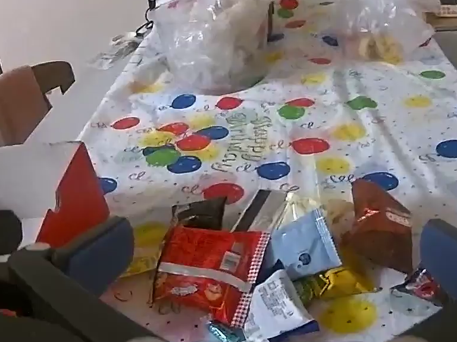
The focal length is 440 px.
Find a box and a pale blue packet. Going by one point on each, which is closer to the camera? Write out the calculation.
Box: at (15, 171), depth ≈ 47.2 cm
Pale blue packet: at (303, 243), depth ≈ 40.0 cm
Depths: 40.0 < 47.2
Answer: pale blue packet
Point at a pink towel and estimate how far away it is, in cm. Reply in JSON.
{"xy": [15, 101], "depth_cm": 89.0}
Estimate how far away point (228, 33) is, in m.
0.730
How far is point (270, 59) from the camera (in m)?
0.885
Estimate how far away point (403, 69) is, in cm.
80.7
